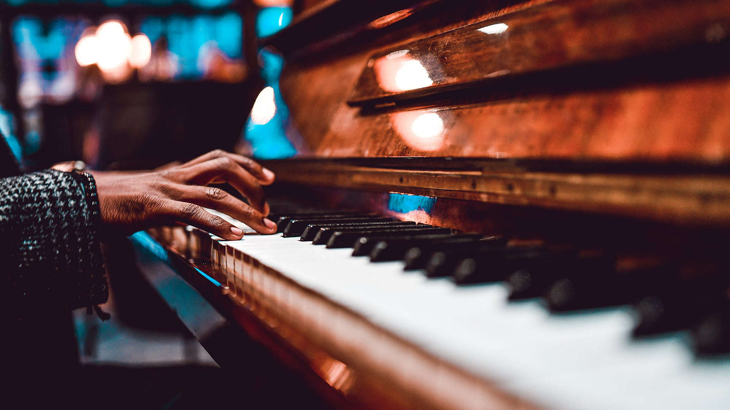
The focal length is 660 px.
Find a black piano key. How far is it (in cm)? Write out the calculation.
Pixel: (405, 243)
Endpoints: (353, 251), (483, 235)
Size in the image = √((483 − 353)² + (251 − 235)²) = 131 px
True size ≈ 8.5 cm
Distance from the camera = focal length × true size ÷ size in the image = 660 × 8.5 ÷ 131 = 42.8 cm
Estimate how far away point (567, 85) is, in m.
0.444
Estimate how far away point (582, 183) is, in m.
0.388
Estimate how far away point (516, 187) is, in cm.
42.8
